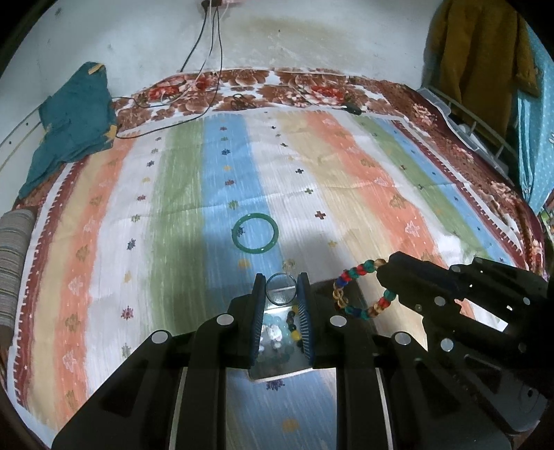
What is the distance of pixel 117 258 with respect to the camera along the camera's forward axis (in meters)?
0.277

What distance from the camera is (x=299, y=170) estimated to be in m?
0.434

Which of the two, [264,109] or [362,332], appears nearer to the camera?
[362,332]

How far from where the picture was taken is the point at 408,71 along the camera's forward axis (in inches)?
31.80

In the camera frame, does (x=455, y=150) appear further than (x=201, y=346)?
Yes

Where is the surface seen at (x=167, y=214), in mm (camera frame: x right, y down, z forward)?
(-195, -20, 346)

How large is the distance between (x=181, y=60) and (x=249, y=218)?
0.828m

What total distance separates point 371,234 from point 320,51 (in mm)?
901

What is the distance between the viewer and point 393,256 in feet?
0.413

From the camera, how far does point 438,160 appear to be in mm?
586

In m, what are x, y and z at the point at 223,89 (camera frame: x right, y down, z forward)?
(-0.211, -0.530, 0.699)

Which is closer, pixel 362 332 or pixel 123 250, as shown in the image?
pixel 362 332

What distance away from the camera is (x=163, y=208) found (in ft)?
1.158

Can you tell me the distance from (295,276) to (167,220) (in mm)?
234

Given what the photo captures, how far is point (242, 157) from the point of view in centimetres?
45.8

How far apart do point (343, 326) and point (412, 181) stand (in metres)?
0.536

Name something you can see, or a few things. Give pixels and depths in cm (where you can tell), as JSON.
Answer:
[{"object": "brown floral blanket", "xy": [277, 82], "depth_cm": 73.3}, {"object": "striped cloth", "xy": [345, 173], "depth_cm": 44.5}, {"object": "teal garment", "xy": [72, 117]}]

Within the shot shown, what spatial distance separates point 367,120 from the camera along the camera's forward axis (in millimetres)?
669
